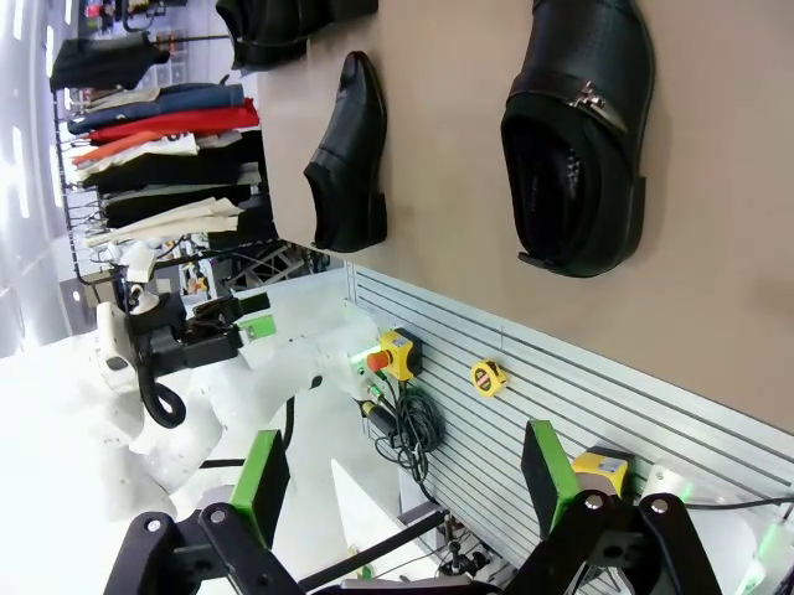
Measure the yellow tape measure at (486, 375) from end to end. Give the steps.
Physical span ≈ 5.6 cm
Endpoints: (477, 364), (498, 390)
Span in the image = √((498 - 477)² + (390 - 364)²) = 33 px
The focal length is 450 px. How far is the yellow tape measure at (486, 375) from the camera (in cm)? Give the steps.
Depth = focal length × physical span / span in the image = 450 × 5.6 / 33 = 76.4 cm
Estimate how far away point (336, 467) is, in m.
1.258
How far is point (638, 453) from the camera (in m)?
0.509
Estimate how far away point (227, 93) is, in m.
1.588
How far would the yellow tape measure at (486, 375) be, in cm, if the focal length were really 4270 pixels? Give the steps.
Depth = focal length × physical span / span in the image = 4270 × 5.6 / 33 = 724.6 cm
